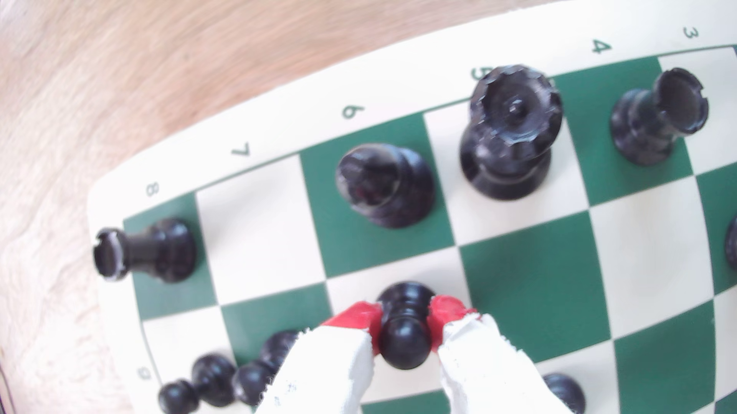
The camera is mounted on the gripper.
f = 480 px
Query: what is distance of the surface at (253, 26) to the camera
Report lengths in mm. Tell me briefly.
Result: 140 millimeters or so.
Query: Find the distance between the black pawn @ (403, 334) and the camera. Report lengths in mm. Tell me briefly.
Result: 102 millimeters or so.
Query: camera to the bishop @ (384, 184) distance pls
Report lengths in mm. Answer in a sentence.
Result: The camera is 96 millimeters from the bishop @ (384, 184).
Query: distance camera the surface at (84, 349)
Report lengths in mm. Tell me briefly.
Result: Somewhere near 156 millimeters.
